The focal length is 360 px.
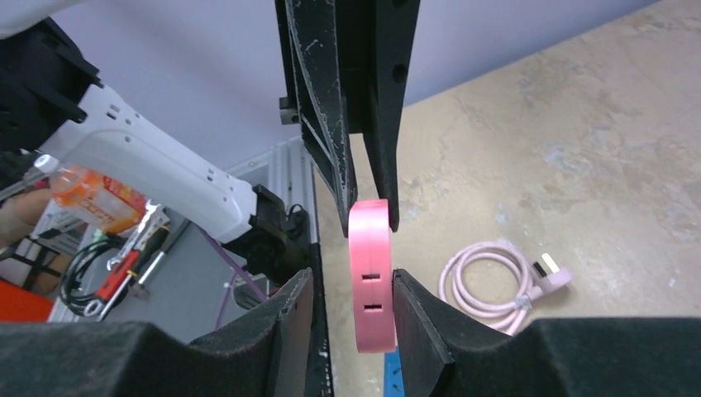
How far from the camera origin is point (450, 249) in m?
0.468

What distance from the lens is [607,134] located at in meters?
0.472

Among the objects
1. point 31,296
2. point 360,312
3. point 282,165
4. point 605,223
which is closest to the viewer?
point 360,312

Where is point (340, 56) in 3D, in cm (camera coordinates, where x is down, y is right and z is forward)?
(-7.3, -0.8, 17.7)

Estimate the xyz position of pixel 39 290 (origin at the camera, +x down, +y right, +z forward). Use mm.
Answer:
(546, -1999, 2229)

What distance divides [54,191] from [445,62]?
0.750 meters

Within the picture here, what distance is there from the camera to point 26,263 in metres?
2.147

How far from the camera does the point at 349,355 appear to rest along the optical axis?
0.441 meters

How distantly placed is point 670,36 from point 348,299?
60.4cm

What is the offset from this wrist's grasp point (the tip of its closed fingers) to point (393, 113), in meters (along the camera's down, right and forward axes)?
(-0.071, 0.020, 0.032)

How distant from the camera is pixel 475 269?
440mm

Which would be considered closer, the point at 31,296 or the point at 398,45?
the point at 398,45

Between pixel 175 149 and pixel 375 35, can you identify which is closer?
pixel 375 35

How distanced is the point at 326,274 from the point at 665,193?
426 millimetres

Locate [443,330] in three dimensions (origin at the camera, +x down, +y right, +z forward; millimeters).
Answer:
(26, 18, 73)

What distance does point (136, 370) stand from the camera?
0.034 metres

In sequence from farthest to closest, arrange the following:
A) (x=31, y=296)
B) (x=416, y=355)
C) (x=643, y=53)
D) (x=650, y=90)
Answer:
(x=31, y=296) > (x=643, y=53) > (x=650, y=90) > (x=416, y=355)

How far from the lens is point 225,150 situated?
72.4 centimetres

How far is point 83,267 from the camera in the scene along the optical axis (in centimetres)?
73.0

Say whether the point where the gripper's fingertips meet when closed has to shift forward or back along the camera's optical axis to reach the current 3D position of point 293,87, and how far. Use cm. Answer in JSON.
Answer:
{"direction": "forward", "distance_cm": 6.5}

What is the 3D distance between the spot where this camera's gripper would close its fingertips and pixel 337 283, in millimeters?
368

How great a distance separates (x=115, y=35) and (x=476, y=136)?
1.859 feet

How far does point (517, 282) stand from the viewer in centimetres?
41.3

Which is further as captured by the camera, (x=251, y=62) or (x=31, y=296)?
(x=31, y=296)

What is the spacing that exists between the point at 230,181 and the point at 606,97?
0.524 meters

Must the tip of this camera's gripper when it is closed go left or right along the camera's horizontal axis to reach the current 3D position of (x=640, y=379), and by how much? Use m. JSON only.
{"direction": "right", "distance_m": 0.027}

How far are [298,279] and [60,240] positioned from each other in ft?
4.174
